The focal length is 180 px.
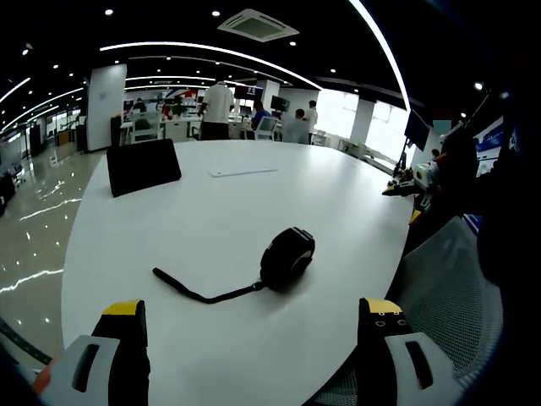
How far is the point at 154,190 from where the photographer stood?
0.436m

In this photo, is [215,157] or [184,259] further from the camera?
[215,157]

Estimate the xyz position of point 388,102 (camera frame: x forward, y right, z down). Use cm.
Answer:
(354.9, 378.5, -327.5)

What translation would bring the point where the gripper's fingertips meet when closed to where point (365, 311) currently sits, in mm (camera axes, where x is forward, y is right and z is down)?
(-34, 58, 0)

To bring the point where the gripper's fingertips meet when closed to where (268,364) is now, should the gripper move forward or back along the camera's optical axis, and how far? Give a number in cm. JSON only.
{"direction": "forward", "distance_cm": 4.3}

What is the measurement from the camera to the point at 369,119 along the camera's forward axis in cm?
419.3

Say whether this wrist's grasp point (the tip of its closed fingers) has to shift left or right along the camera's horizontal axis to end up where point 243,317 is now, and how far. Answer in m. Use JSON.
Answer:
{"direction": "left", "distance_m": 0.026}

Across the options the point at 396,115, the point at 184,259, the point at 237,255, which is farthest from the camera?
the point at 396,115

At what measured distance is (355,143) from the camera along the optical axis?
4643mm

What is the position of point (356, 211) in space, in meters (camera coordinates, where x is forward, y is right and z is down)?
(0.543, 0.320, -0.008)

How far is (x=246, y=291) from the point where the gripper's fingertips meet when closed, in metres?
0.144

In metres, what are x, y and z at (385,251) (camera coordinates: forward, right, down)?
(0.376, 0.321, 0.099)

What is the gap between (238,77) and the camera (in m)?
5.583

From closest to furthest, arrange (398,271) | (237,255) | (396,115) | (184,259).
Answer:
(184,259) < (237,255) < (398,271) < (396,115)

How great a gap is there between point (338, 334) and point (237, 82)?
7996mm

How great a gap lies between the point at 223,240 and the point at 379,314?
29.2 cm

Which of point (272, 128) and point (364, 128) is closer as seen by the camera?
point (272, 128)

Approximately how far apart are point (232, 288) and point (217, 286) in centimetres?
2.3

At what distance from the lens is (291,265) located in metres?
0.232

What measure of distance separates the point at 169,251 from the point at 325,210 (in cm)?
42.3

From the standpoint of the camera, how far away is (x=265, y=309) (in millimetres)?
225

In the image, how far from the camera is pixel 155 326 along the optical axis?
0.167 meters

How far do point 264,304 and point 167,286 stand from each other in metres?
0.143

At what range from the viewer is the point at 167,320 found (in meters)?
0.181

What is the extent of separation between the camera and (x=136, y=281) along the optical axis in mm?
213

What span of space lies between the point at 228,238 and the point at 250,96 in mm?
4087

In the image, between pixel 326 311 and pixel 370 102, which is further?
pixel 370 102
